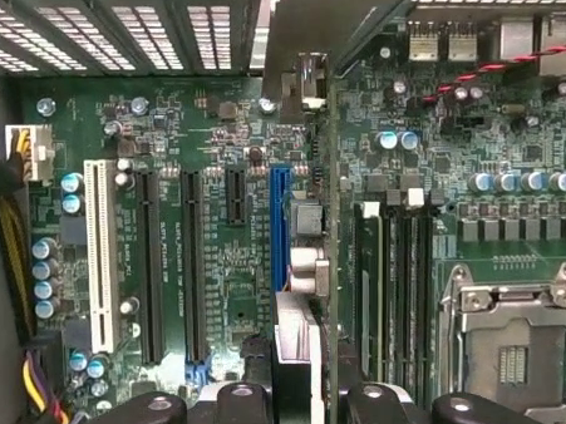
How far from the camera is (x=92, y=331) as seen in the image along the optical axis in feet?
0.71

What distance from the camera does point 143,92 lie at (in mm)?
222

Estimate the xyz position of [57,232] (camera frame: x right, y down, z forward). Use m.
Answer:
(-0.103, 0.009, 0.221)

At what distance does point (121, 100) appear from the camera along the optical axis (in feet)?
0.72

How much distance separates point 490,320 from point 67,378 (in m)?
0.20

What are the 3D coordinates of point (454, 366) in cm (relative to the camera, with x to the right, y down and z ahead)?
(8.4, 7.6, 24.3)

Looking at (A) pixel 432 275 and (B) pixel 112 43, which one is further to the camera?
(A) pixel 432 275

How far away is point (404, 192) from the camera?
22.6 centimetres

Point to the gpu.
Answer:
(300,279)

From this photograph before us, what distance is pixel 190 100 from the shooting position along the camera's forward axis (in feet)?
0.74

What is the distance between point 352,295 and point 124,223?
0.11 metres

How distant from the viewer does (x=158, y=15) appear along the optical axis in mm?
139

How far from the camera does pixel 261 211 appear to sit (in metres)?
0.23

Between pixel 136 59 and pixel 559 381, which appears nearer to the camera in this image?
pixel 136 59

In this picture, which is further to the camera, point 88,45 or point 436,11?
point 436,11

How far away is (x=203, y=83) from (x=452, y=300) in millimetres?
157

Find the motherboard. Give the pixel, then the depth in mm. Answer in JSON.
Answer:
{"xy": [220, 279], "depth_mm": 231}

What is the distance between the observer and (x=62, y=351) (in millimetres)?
223

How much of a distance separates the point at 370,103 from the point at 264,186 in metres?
0.06
